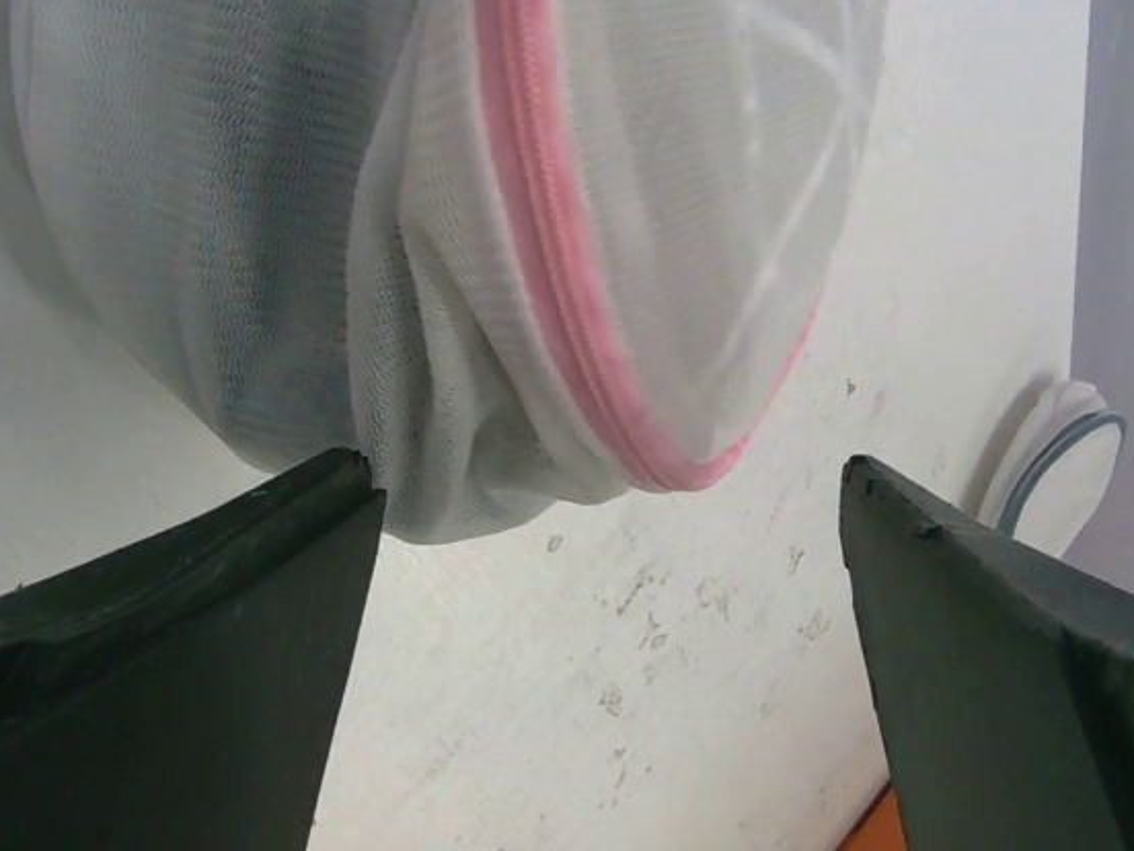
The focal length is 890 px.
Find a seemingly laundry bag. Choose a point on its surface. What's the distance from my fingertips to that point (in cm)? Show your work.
Where the fingertips would meet: at (603, 470), depth ≈ 14.9 cm
Seemingly laundry bag: at (442, 105), depth ≈ 10.6 cm
Ahead = object depth − fingertip depth = 10.6 − 14.9 = -4.3 cm
Right of the fingertips ≈ -1.8 cm
Down from the fingertips ≈ -4.8 cm
Total distance = √(ahead² + right² + down²) = √((-4.3)² + (-1.8)² + (-4.8)²) = 6.7 cm
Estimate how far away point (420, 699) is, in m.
0.299
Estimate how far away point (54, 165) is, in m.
0.138
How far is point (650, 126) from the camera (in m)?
0.122
